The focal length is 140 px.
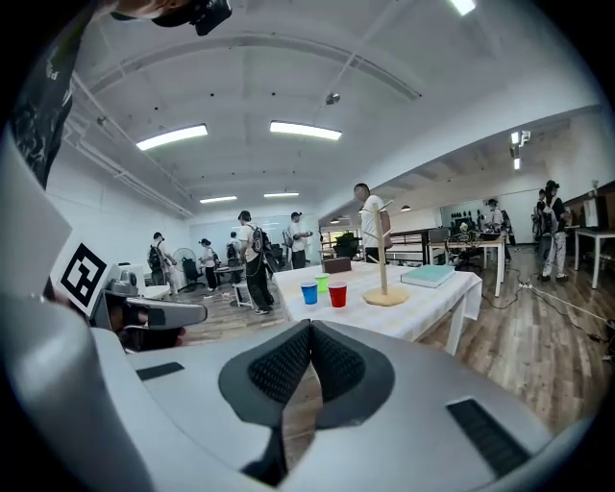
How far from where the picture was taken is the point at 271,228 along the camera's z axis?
240.50 inches

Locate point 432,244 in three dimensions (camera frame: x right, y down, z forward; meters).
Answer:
(2.182, -0.083, 2.131)

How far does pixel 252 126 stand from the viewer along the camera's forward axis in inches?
110.40

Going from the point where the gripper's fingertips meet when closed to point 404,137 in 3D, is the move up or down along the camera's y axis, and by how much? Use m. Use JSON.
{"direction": "up", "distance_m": 2.477}

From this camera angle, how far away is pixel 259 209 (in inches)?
241.78

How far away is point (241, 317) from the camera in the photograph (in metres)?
2.547

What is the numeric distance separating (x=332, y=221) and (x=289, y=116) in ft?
14.908

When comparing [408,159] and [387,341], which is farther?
[408,159]

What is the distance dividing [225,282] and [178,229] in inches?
122.79

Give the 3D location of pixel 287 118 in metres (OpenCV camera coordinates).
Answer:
(-0.509, -2.984, 2.639)

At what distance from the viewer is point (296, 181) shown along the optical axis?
230.28 inches

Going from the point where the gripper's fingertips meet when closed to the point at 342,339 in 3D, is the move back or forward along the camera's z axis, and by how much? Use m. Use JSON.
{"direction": "back", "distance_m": 0.030}

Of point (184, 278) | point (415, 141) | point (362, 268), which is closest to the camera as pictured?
point (362, 268)

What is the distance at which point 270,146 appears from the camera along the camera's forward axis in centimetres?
364.7

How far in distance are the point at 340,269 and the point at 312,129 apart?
268.2 centimetres

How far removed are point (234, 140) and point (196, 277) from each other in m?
5.614

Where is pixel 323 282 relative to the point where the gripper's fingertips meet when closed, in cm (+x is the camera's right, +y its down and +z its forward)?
(7.6, 12.2, 63.0)

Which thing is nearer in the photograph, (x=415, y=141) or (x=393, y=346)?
(x=393, y=346)

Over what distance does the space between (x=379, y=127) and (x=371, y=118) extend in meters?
0.301

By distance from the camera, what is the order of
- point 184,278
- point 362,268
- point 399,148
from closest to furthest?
1. point 362,268
2. point 399,148
3. point 184,278

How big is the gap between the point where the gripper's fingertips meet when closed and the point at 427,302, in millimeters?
533

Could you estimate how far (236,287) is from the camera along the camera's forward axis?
317.5 centimetres

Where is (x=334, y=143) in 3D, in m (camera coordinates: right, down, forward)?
(0.725, -3.091, 3.672)

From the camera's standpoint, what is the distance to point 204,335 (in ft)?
6.132

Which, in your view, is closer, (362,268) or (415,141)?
(362,268)

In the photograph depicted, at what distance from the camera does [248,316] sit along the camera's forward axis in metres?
2.597

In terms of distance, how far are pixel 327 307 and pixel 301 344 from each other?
485 millimetres
